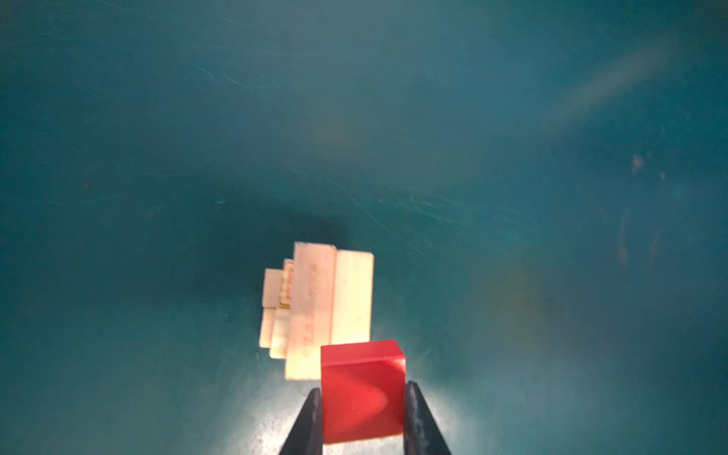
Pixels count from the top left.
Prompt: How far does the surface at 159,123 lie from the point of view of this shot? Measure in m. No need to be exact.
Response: Approximately 0.18 metres

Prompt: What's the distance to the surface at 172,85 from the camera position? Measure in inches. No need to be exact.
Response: Approximately 7 inches

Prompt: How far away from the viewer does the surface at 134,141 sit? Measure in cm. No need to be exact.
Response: Approximately 17 centimetres

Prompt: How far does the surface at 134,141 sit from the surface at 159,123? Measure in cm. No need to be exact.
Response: Approximately 2 centimetres

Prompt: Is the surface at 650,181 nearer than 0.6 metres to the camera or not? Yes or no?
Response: Yes

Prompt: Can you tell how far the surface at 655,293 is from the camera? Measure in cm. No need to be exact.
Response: Approximately 28 centimetres

